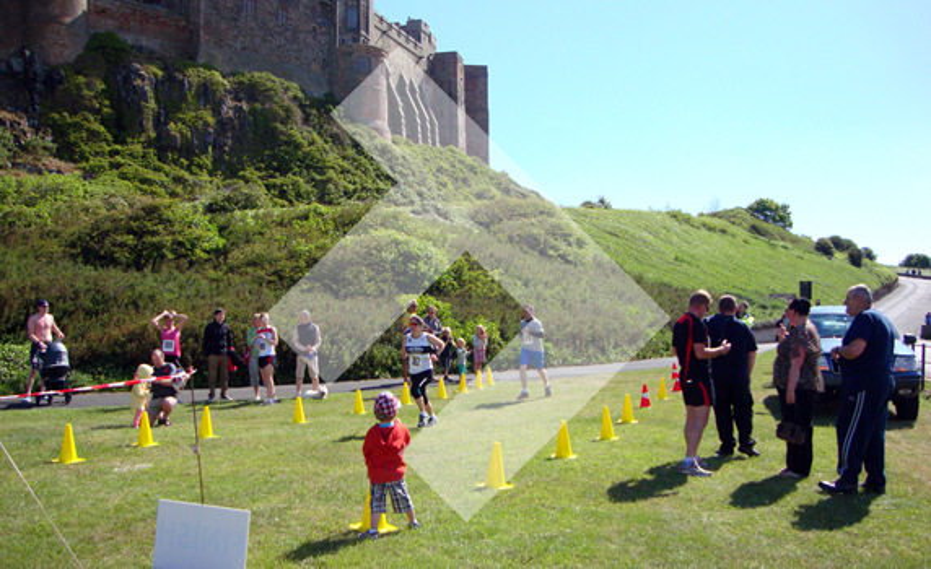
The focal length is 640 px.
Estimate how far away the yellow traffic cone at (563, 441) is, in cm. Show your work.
Endpoints: (565, 420), (555, 459)
Actual size ≈ 40.9 cm
Size in the image = sqrt((565 - 555)^2 + (459 - 420)^2) = 40 px
Distance from the camera = focal length * actual size / size in the image = 640 * 40.9 / 40 = 654.4 cm
